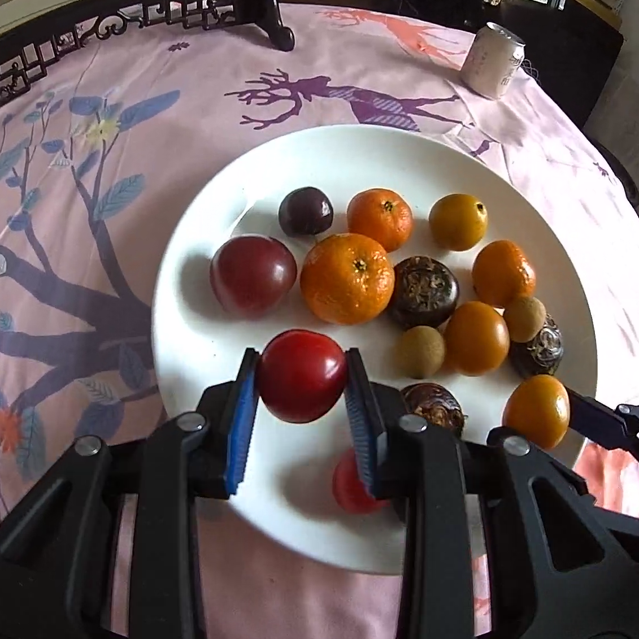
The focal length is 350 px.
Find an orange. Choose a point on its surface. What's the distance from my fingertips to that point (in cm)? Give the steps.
Where the fingertips would meet: at (299, 359), depth: about 13.1 cm
Orange: at (348, 273), depth: about 15.1 cm
Ahead = object depth - fingertip depth = 15.1 - 13.1 = 2.0 cm
Right of the fingertips: about 2.2 cm
Down from the fingertips: about -3.3 cm
Straight-line distance = sqrt(ahead^2 + right^2 + down^2) = sqrt(2.0^2 + 2.2^2 + (-3.3)^2) = 4.4 cm
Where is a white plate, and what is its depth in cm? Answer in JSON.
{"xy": [198, 344], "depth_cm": 14.9}
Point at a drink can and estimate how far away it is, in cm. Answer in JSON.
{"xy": [496, 54], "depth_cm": 29.7}
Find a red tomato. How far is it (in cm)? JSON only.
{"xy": [301, 373], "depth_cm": 10.5}
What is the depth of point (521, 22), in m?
1.351
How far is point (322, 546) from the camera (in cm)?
10.1
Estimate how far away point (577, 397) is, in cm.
12.1
